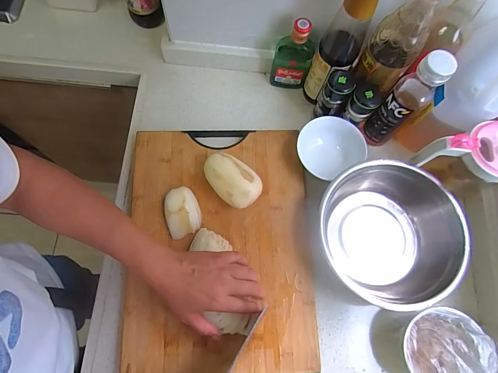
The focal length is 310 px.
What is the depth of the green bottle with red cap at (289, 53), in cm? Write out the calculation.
Edges: (304, 17), (283, 88)
Real size ≈ 12.4 cm
Size in pixels = √((304 − 283)² + (88 − 17)²) = 74 px
Distance from the camera = focal length × real size ÷ size in pixels = 310 × 12.4 ÷ 74 = 51.9 cm
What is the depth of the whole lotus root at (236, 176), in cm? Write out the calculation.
Edges: (206, 159), (257, 199)
Real size ≈ 10.1 cm
Size in pixels = √((257 − 206)² + (199 − 159)²) = 65 px
Distance from the camera = focal length × real size ÷ size in pixels = 310 × 10.1 ÷ 65 = 48.2 cm
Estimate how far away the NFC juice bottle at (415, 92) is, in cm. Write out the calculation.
Edges: (366, 141), (455, 57)
Real size ≈ 18.5 cm
Size in pixels = √((455 − 366)² + (141 − 57)²) = 122 px
Distance from the camera = focal length × real size ÷ size in pixels = 310 × 18.5 ÷ 122 = 47.0 cm
